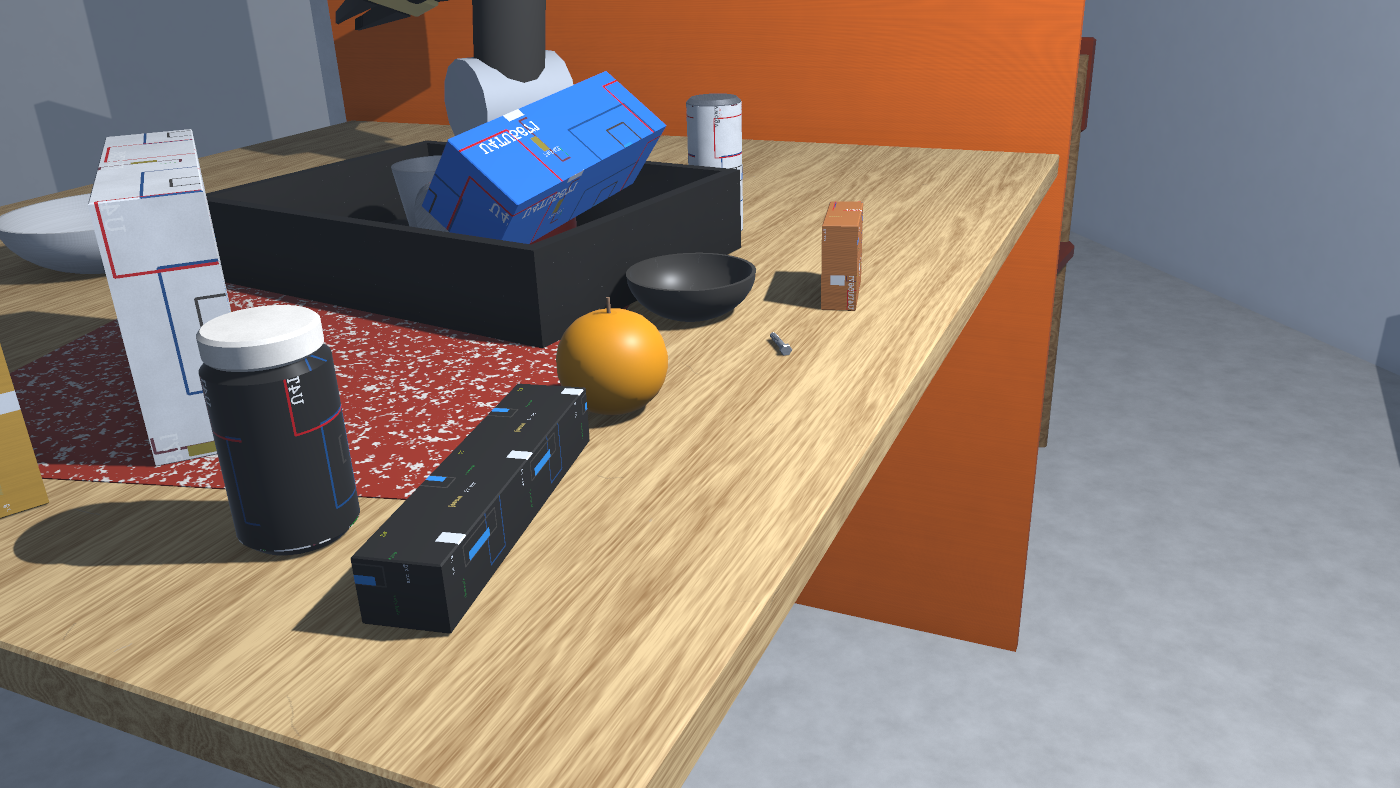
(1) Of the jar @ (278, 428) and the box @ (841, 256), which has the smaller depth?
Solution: The jar.
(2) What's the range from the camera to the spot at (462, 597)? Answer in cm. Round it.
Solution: Roughly 49 centimeters.
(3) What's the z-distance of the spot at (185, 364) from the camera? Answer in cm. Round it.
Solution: Roughly 63 centimeters.
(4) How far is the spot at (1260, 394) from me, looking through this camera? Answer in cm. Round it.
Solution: Roughly 257 centimeters.
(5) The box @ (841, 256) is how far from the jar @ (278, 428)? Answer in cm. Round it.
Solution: Roughly 47 centimeters.
